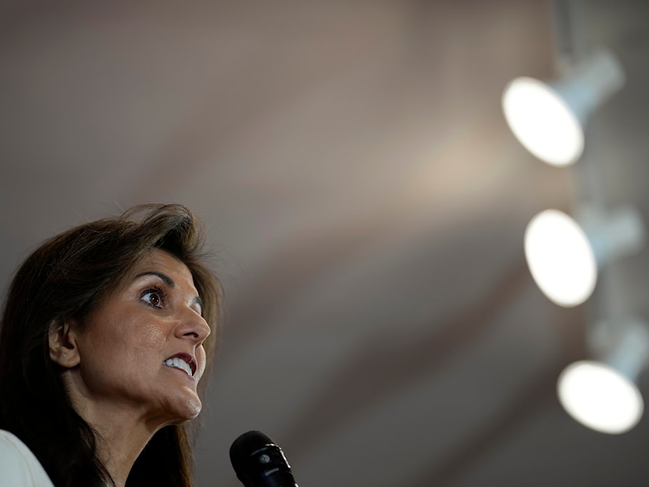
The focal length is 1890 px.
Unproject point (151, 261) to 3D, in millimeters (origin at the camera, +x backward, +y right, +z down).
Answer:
(-3138, -288, 29)

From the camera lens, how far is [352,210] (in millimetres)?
5641

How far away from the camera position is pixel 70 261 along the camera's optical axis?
118 inches

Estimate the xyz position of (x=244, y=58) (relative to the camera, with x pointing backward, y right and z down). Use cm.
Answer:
(-481, -20, -47)

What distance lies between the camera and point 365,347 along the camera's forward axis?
258 inches

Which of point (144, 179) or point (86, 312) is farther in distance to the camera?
point (144, 179)

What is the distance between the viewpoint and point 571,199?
5637 millimetres

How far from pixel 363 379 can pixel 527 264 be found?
3.16ft

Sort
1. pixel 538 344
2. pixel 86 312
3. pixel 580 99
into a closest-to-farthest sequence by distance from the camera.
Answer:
pixel 86 312 → pixel 580 99 → pixel 538 344

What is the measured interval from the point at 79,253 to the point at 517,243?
10.1ft

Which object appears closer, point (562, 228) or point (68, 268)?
point (68, 268)

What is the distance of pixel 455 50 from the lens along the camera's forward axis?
16.2 feet

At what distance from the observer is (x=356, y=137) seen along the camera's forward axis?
17.2 feet

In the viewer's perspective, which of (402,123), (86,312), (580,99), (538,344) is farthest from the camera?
(538,344)

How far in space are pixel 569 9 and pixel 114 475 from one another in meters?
2.30

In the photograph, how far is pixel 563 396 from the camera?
17.0 feet

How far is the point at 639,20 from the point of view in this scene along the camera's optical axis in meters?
4.84

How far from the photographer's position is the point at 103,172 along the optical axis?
17.2 feet

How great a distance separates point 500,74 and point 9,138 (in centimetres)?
132

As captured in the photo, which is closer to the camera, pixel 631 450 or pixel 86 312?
pixel 86 312

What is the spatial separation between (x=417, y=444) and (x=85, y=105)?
112 inches

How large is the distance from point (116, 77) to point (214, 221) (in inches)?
35.1

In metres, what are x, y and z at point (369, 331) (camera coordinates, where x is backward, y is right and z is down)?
(-6.43, 0.15, 0.30)
